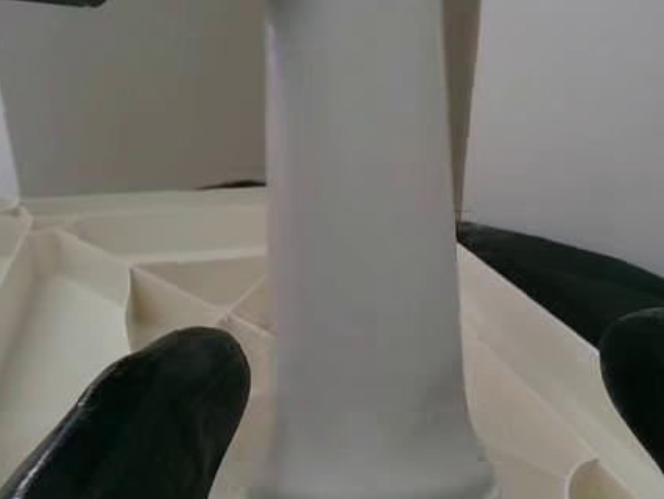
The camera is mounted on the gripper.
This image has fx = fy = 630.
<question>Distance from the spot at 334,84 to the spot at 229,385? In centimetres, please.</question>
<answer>4.7 centimetres</answer>
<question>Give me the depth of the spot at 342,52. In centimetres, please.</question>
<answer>9.7 centimetres</answer>
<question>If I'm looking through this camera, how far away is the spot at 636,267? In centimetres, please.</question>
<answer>47.4 centimetres</answer>
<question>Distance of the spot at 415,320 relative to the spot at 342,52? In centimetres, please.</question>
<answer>4.3 centimetres</answer>
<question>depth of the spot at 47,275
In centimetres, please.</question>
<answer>40.8 centimetres</answer>
